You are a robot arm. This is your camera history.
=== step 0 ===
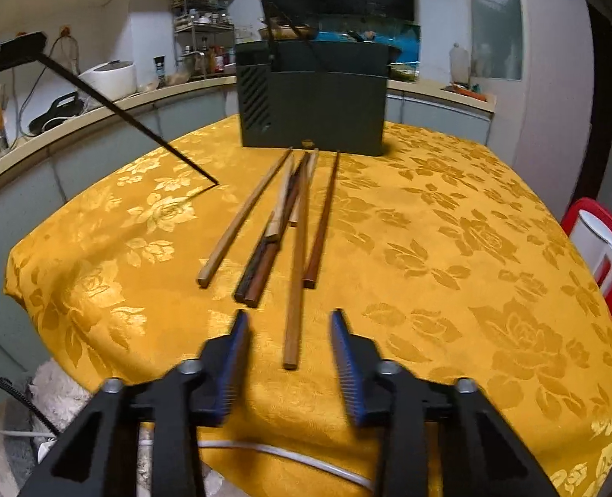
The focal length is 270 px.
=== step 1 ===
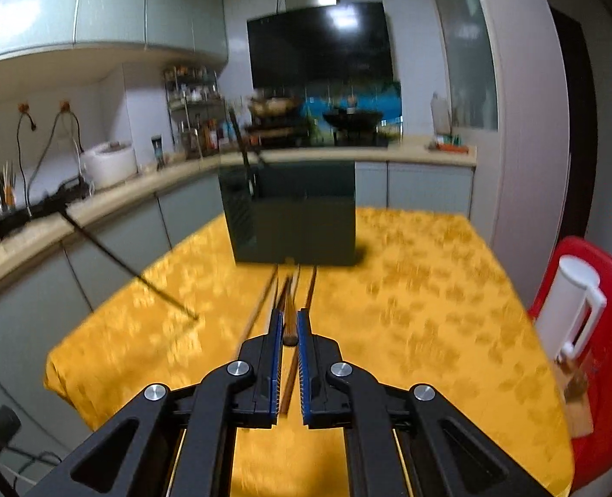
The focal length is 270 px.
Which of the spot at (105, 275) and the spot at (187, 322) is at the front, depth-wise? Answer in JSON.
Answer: {"answer": "spot at (187, 322)"}
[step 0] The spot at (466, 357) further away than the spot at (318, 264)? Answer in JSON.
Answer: {"answer": false}
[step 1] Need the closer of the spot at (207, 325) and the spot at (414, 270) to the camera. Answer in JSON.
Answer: {"answer": "spot at (207, 325)"}
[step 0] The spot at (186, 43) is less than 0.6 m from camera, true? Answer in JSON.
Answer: {"answer": false}
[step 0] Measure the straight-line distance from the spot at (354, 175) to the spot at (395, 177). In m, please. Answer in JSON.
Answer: {"answer_m": 0.050}
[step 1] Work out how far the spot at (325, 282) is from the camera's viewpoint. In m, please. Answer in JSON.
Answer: {"answer_m": 0.392}
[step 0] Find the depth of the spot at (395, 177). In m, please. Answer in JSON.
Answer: {"answer_m": 0.287}
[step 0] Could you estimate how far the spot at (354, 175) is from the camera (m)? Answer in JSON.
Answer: {"answer_m": 0.285}
